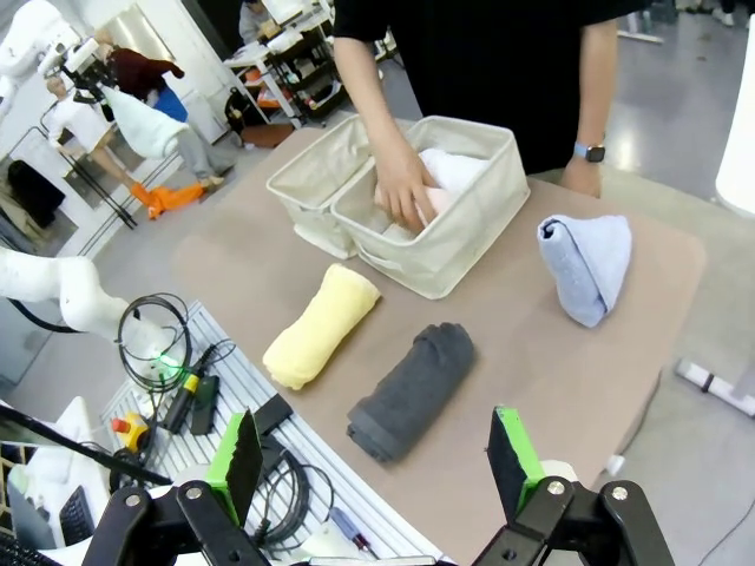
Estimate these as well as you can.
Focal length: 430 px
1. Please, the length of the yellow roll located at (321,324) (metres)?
0.216m.
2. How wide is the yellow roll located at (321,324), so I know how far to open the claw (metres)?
0.078m.
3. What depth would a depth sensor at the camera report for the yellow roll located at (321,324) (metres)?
0.669m.
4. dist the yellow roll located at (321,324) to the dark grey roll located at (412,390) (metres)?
0.202m.
